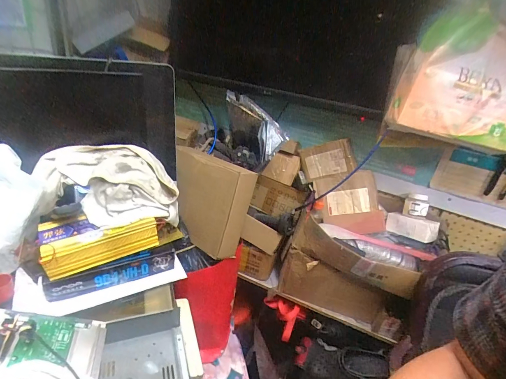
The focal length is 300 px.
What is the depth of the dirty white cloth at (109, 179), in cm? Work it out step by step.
Edge pixels: (42, 194), (179, 191)
Actual size ≈ 31.2 cm
Size in pixels = √((179 − 42)² + (194 − 191)²) = 137 px
Depth = focal length × actual size ÷ size in pixels = 300 × 31.2 ÷ 137 = 68.3 cm
